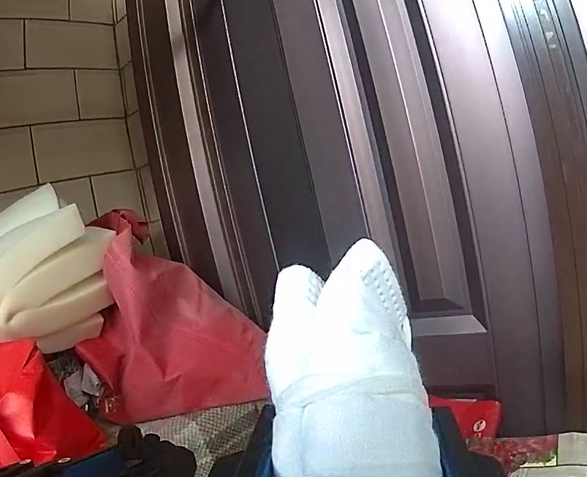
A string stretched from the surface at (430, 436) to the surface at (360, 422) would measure 1.6 cm.
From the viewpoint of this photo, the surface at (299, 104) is 96.5 cm away.
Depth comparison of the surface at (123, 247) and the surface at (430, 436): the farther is the surface at (123, 247).
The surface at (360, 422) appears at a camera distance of 9.0 cm.
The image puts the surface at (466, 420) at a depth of 80.1 cm.
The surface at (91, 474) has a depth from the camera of 17.8 cm.
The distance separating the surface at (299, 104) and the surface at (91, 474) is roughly 89.0 cm.
